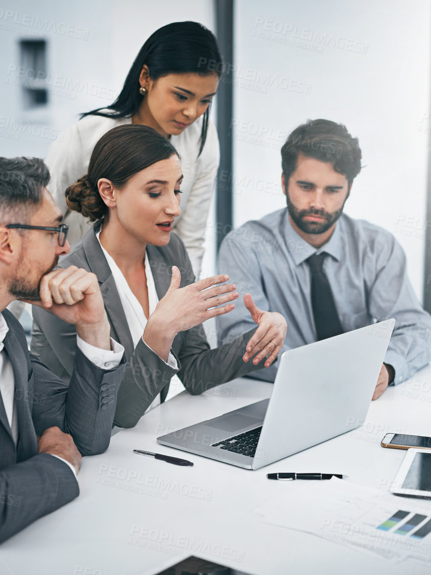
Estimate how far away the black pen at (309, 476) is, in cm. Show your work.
Edges: (266, 476), (343, 476)
Actual span parallel to the image plane ~ 16.4 cm
Span in pixels = 343 - 266 = 77 px
Focal length ~ 690 px
Depth = focal length * actual span / span in pixels = 690 * 16.4 / 77 = 147.0 cm
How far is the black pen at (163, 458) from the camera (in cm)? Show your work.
Edges: (133, 450), (193, 465)
Actual span parallel to the image plane ~ 13.8 cm
Span in pixels = sqrt((193 - 133)**2 + (465 - 450)**2) = 62 px
Depth = focal length * actual span / span in pixels = 690 * 13.8 / 62 = 153.6 cm
